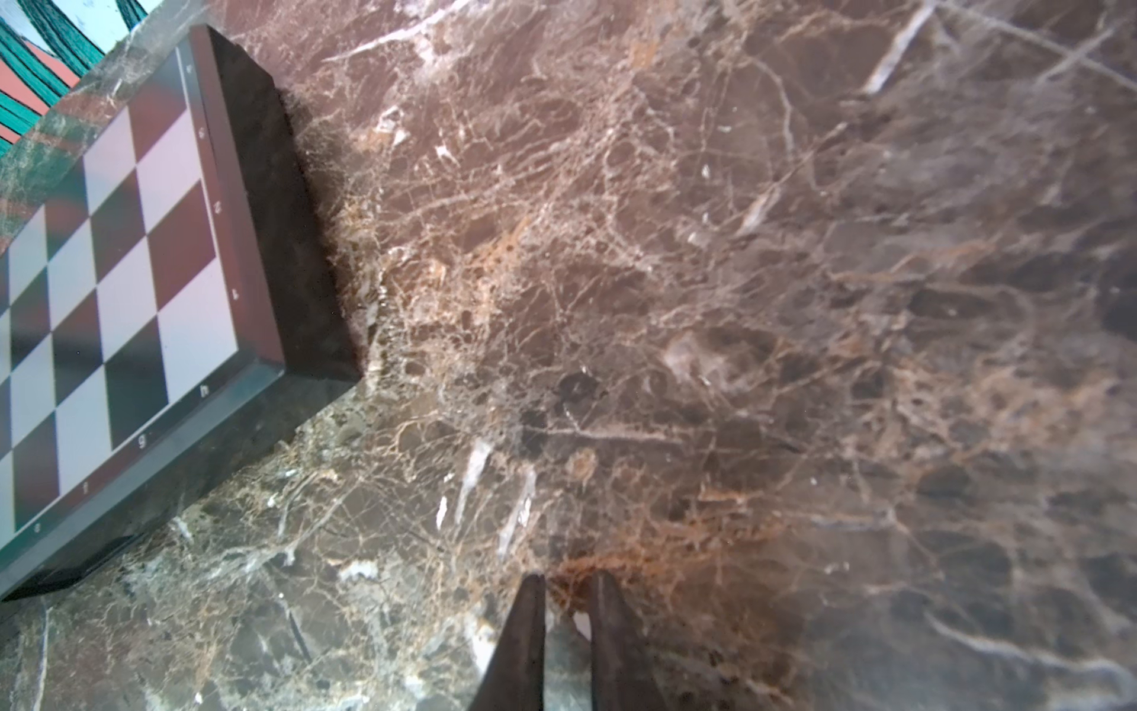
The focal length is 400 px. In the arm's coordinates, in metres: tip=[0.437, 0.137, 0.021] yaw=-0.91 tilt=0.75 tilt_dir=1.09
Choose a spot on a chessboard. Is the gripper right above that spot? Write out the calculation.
Chessboard: pixel (118, 295)
Going straight down, the gripper lands at: (574, 584)
Offset right in the image ≈ -0.163 m
Offset up in the image ≈ 0.081 m
Image right, in the arm's axes = (cos(yaw), sin(yaw)) = (cos(-0.91), sin(-0.91)) = (0.614, -0.790)
Image up, in the arm's axes = (-sin(yaw), cos(yaw)) = (0.790, 0.614)
Move = offset right × image right + offset up × image up = -0.163 × (0.614, -0.790) + 0.081 × (0.790, 0.614) = (-0.036, 0.179) m
Target = tip + move = (0.437, 0.137) + (-0.036, 0.179) = (0.401, 0.316) m
Length of the move = √((-0.036)² + 0.179²) = 0.183 m
Lined up (within 0.02 m)? 0.183 ≥ 0.02, so no
